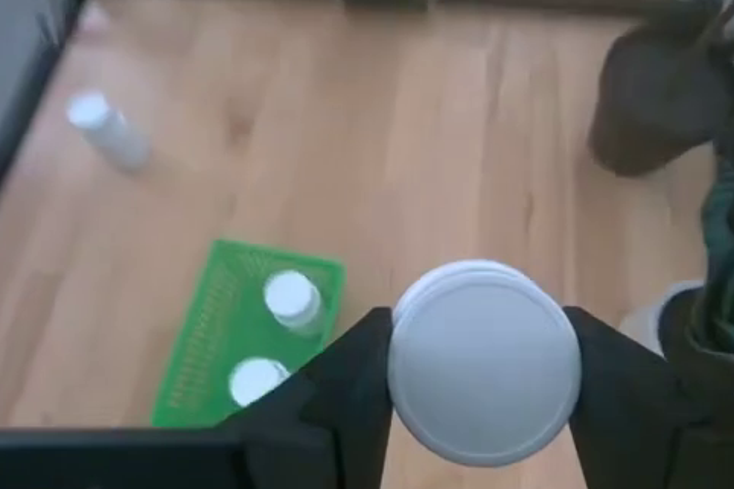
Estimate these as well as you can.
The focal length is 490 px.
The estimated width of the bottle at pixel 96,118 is 4 cm.
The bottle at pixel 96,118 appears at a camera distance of 43 cm.
